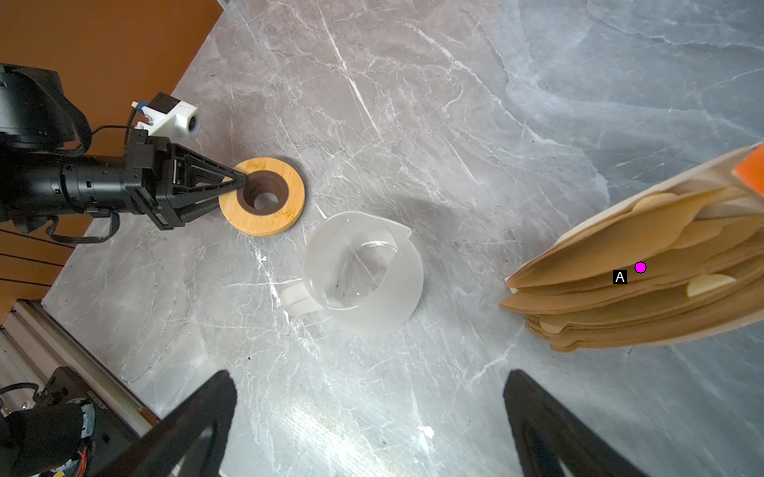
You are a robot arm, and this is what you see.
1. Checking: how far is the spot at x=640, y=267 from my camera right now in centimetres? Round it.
16 centimetres
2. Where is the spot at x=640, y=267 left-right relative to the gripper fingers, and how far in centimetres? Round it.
right 16 centimetres
